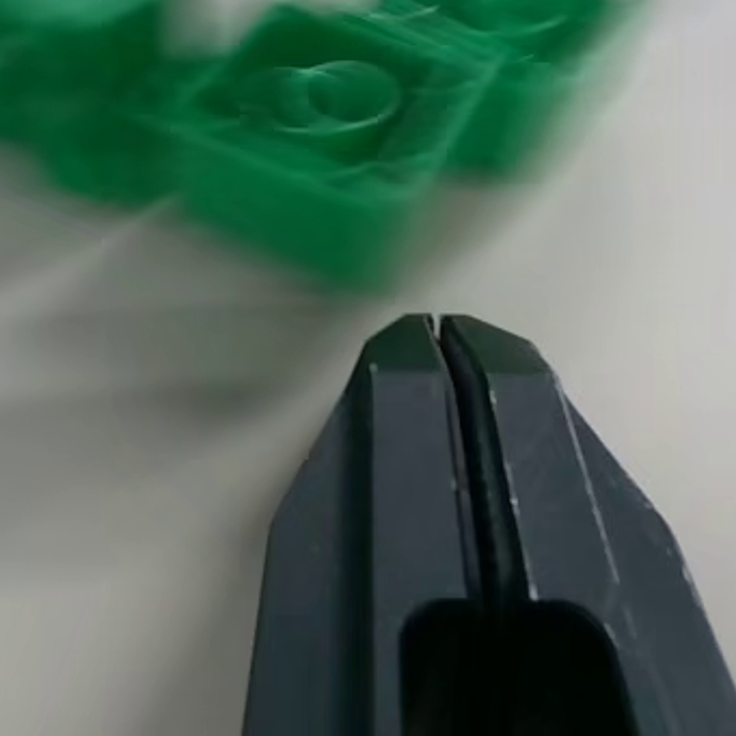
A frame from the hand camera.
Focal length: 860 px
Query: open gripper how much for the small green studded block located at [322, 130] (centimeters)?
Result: Roughly 3.2 cm.
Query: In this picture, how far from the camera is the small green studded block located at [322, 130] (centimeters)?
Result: 10.5 cm.
